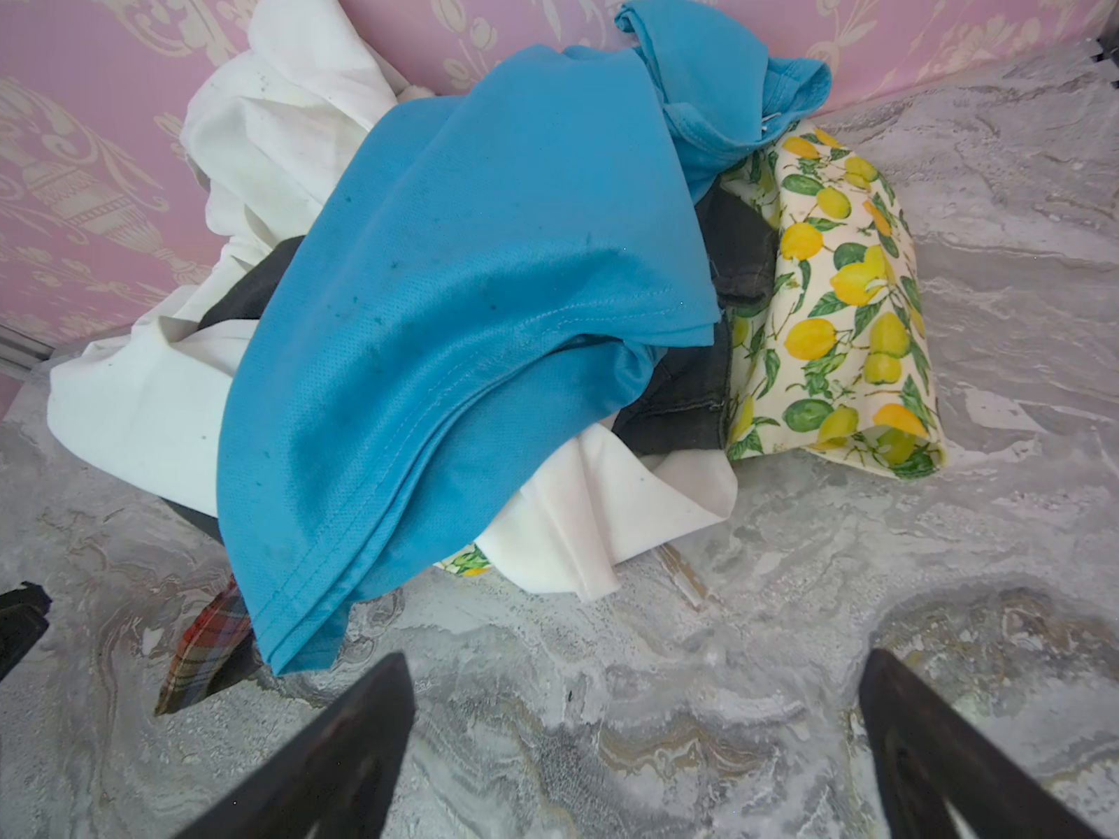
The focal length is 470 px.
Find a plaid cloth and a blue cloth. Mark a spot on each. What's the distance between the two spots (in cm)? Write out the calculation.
Plaid cloth: at (215, 659), depth ≈ 29.7 cm
Blue cloth: at (495, 281), depth ≈ 19.2 cm
Difference across the image ≈ 28.6 cm
Depth difference = 29.7 - 19.2 = 10.5 cm
Straight-line distance = sqrt(difference across the image^2 + depth difference^2) = sqrt(28.6^2 + 10.5^2) = 30.5 cm
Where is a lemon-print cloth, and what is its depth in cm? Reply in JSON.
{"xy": [831, 368], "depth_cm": 23.3}
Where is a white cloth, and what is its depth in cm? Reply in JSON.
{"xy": [280, 117], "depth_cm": 25.0}
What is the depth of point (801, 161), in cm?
28.3
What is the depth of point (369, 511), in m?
0.203
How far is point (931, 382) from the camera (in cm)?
22.0
